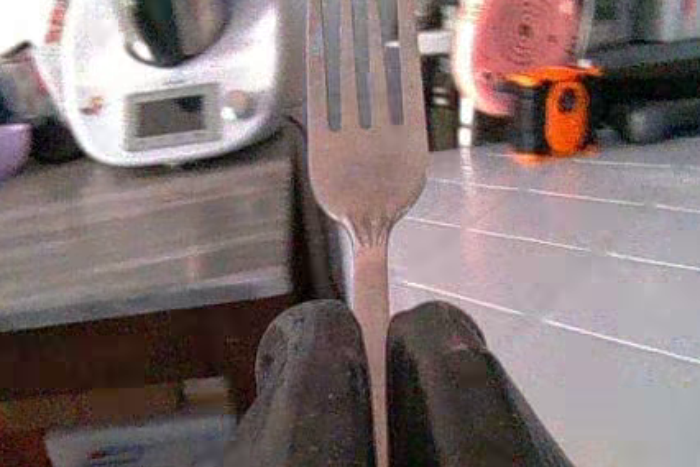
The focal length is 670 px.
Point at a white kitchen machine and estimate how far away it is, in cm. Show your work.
Pixel: (168, 58)
Edge pixels: (59, 40), (281, 40)
Span in the image = 281 − 59 = 222 px
Actual span ≈ 30.4 cm
Distance = focal length × actual span / span in the image = 670 × 30.4 / 222 = 91.7 cm
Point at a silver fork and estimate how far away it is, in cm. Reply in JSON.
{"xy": [365, 170], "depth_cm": 12.7}
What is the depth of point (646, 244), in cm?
43.4
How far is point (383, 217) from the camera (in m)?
0.123
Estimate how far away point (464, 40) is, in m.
0.695
